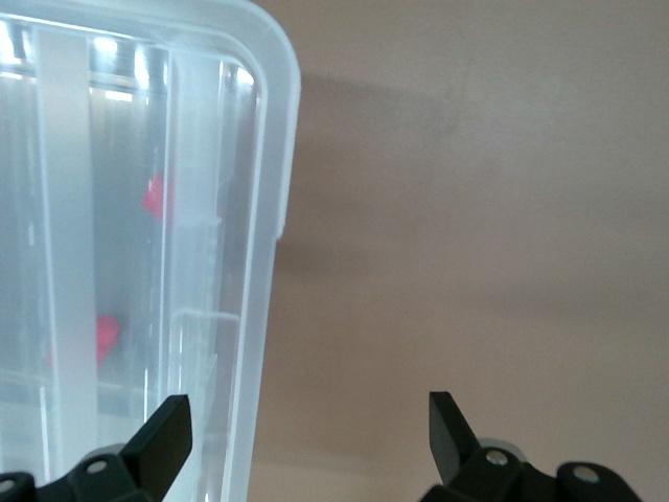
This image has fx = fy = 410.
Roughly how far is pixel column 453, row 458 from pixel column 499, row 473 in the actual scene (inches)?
0.9
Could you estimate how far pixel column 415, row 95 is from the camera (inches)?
13.9
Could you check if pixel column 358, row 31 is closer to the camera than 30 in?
Yep
